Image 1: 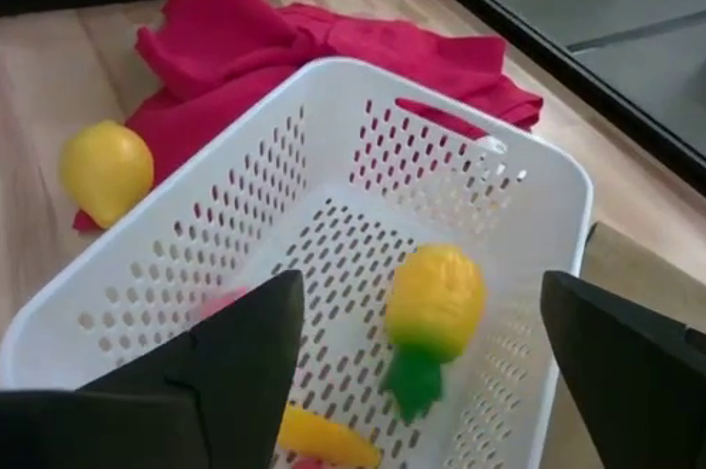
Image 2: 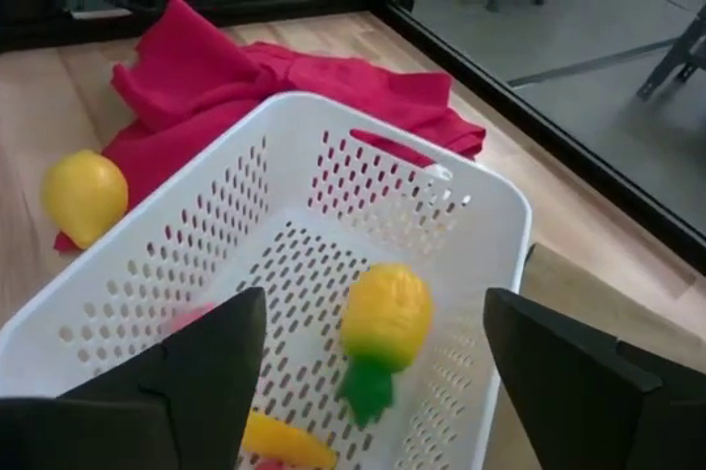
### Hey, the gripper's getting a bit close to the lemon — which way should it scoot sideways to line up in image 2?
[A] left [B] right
A

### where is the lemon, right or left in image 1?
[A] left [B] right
A

